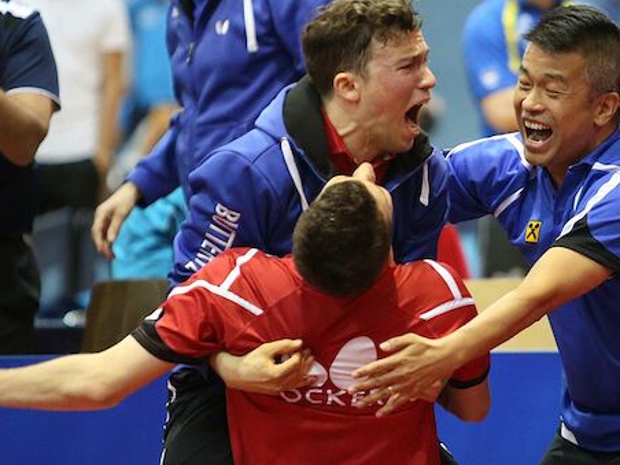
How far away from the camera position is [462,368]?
291 inches

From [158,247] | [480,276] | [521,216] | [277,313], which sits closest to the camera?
[277,313]

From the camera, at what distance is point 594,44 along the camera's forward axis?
7969 mm

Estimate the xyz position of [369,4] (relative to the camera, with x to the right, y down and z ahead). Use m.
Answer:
(0.14, -0.54, 7.85)

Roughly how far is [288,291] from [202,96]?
2.55 metres

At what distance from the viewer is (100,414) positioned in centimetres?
932

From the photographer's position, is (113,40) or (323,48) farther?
(113,40)

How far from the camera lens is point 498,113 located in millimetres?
13363

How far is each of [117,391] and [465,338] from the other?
76cm

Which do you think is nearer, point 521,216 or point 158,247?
point 521,216

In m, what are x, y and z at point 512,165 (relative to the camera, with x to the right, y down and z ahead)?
(0.52, -0.17, 8.46)

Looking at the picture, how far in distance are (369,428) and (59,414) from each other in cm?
219

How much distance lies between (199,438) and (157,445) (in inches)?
66.4

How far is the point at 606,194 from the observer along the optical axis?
7617mm

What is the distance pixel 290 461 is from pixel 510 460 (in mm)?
2349

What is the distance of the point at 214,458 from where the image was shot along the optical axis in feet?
24.9

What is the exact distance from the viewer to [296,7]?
9.23m

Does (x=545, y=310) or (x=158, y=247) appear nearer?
(x=545, y=310)

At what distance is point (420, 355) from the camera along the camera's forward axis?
7014mm

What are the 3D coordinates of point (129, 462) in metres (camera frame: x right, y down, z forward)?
(-0.51, 0.65, 9.35)

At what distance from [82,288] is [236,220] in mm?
8168

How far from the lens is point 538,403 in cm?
954

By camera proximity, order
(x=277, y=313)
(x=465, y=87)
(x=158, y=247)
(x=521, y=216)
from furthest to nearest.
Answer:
(x=465, y=87)
(x=158, y=247)
(x=521, y=216)
(x=277, y=313)
